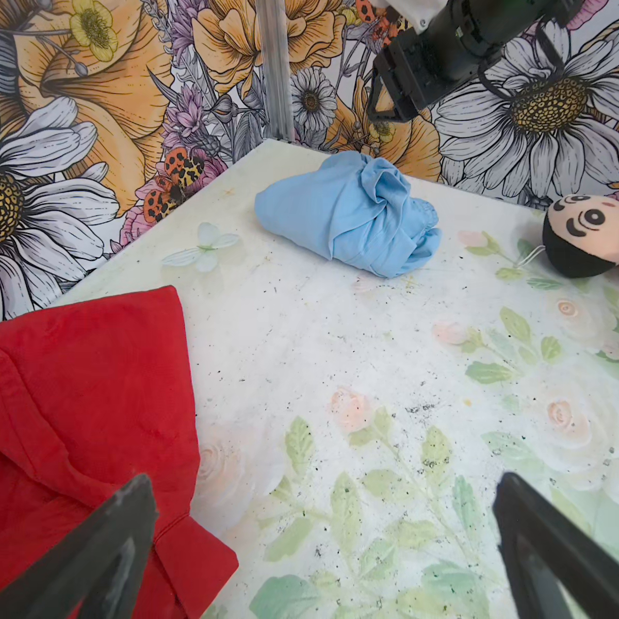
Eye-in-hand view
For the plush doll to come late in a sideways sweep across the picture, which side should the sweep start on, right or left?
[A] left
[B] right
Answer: A
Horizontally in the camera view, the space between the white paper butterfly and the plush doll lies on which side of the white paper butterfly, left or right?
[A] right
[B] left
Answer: A
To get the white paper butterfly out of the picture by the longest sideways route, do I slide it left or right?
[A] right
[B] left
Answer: A
